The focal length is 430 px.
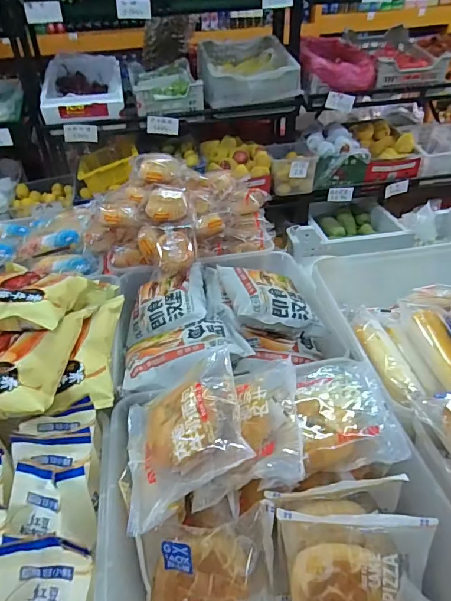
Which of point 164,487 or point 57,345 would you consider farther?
point 57,345

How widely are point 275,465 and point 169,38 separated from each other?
4.941 feet

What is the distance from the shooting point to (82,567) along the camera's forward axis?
0.34 m

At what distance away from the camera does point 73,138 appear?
1408 mm

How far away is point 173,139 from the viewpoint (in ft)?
5.53

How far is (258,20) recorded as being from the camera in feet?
5.87

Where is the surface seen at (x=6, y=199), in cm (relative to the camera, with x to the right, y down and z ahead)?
(-79.7, -36.9, 157.9)

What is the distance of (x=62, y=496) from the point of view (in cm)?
38.4

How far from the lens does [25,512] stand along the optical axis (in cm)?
39.9

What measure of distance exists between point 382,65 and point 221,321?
4.028 feet

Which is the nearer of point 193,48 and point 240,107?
point 240,107

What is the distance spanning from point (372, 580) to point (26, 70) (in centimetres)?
156.7

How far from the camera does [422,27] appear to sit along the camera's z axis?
1.70 metres

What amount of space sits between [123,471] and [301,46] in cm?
145.7

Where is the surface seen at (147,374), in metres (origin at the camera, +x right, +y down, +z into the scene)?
(-0.091, 0.086, 0.506)

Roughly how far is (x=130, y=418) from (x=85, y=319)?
15.5 centimetres

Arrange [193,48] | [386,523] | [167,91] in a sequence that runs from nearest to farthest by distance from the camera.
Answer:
[386,523] < [167,91] < [193,48]

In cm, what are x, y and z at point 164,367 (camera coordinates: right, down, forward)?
(-7.1, 7.9, 50.9)

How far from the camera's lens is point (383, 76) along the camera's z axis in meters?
1.40

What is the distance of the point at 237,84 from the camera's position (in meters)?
1.38

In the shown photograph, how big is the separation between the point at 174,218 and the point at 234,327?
20.1 cm

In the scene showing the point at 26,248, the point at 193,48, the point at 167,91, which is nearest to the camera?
the point at 26,248

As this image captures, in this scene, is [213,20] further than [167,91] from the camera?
Yes
